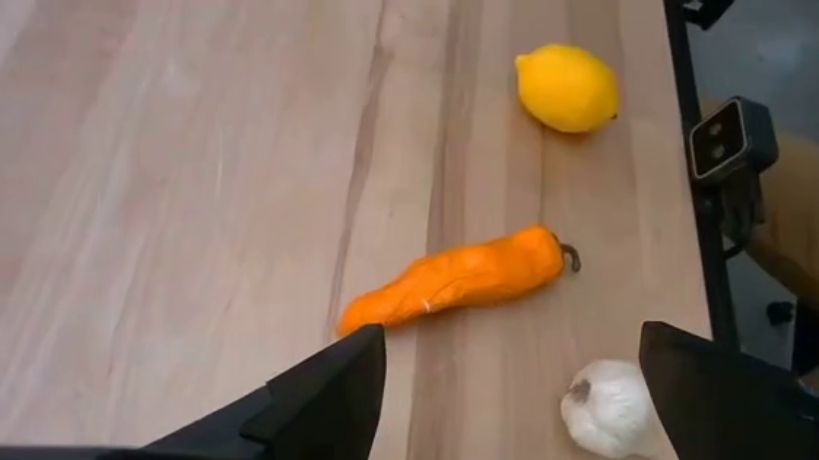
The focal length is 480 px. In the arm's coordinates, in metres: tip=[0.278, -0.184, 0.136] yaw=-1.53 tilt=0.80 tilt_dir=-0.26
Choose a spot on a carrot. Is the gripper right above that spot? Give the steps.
Carrot: pixel (456, 278)
Where the gripper would land: (405, 414)
Gap right in the image ~ 0.017 m
Gap up in the image ~ 0.062 m
Image right, in the arm's axes = (cos(yaw), sin(yaw)) = (cos(-1.53), sin(-1.53)) = (0.041, -0.999)
Image up, in the arm's axes = (-sin(yaw), cos(yaw)) = (0.999, 0.041)
Move = gap right * image right + gap up * image up = 0.017 * (0.041, -0.999) + 0.062 * (0.999, 0.041) = (0.063, -0.014) m
New position = tip + move = (0.278, -0.184) + (0.063, -0.014) = (0.341, -0.198) m
Distance to move = sqrt(0.063**2 + (-0.014)**2) = 0.065 m
Lined up (within 0.02 m)? 0.065 >= 0.02, so no
